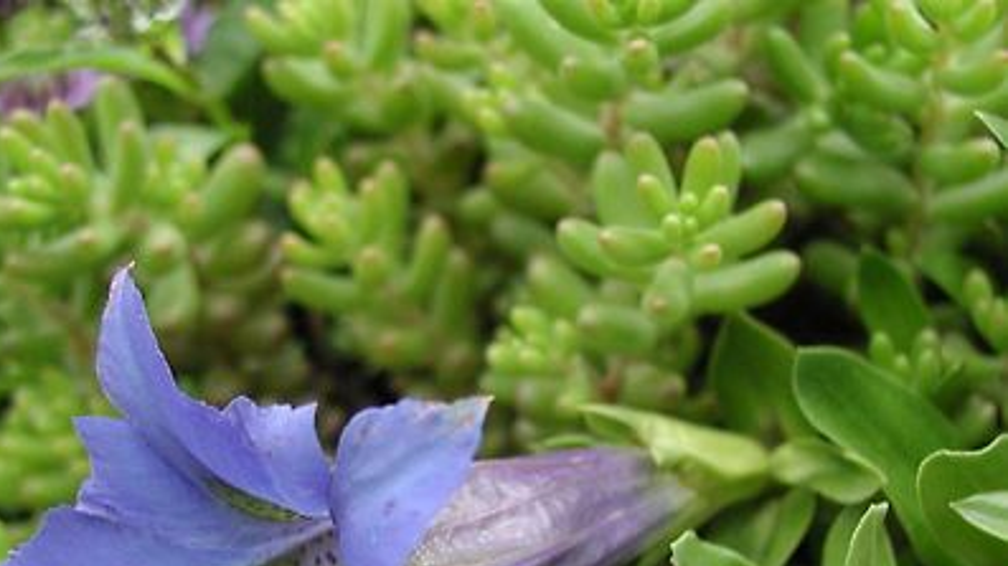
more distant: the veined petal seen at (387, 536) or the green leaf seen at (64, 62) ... the green leaf
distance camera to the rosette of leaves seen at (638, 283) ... 25 centimetres
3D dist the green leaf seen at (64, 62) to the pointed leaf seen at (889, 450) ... 8 centimetres
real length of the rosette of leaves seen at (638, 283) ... 3 centimetres
